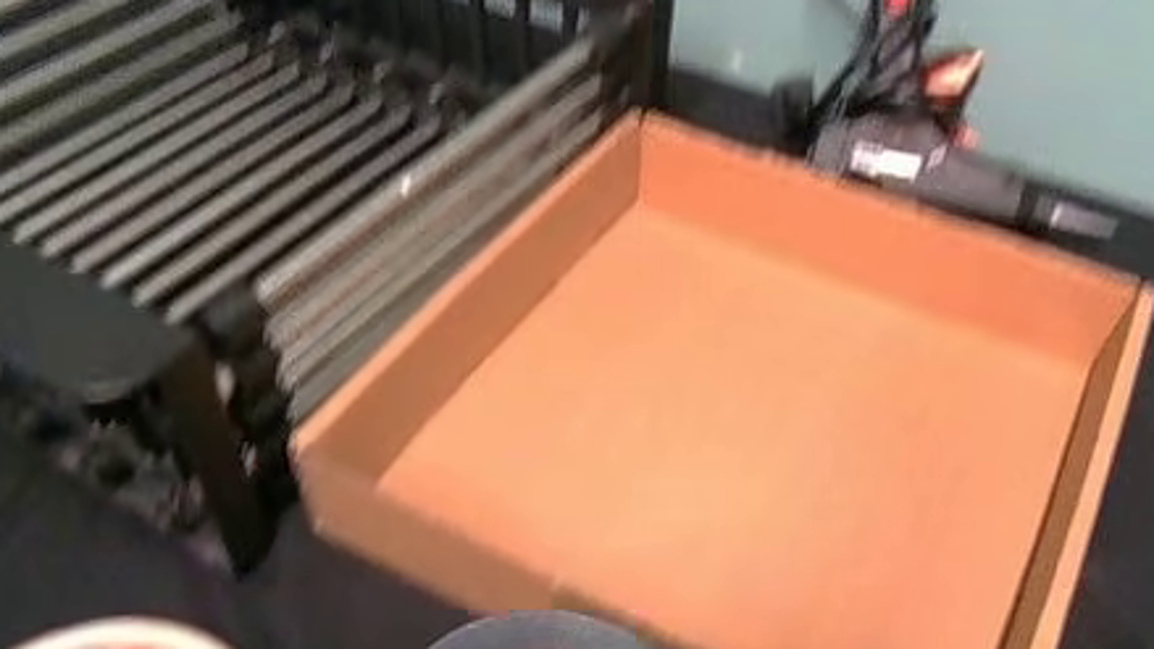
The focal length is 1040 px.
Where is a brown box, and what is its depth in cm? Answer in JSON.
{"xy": [768, 413], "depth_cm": 34.8}
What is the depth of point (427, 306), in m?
0.322
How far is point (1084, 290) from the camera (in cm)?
35.3
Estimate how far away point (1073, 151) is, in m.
0.444
